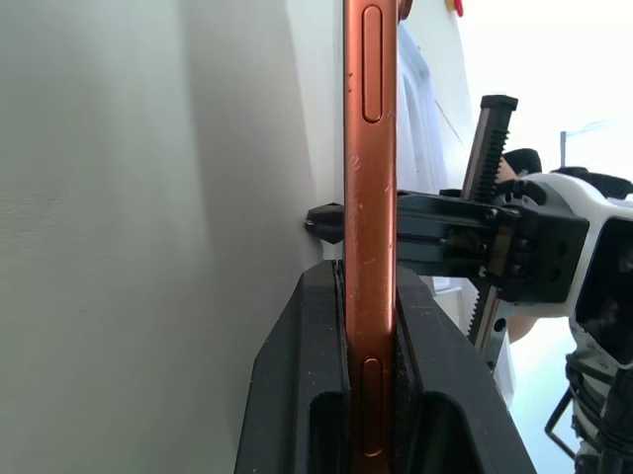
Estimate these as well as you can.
nearer the camera, pixel (x=273, y=168) or pixel (x=173, y=69) ... Pixel (x=173, y=69).
measured depth of pixel (x=315, y=148) ... 16.0cm.
depth reading for pixel (x=554, y=268) ... 14.3cm.
distance from camera to pixel (x=384, y=273) ... 6.6cm.
camera-to-pixel (x=82, y=230) distance ... 7.7cm.
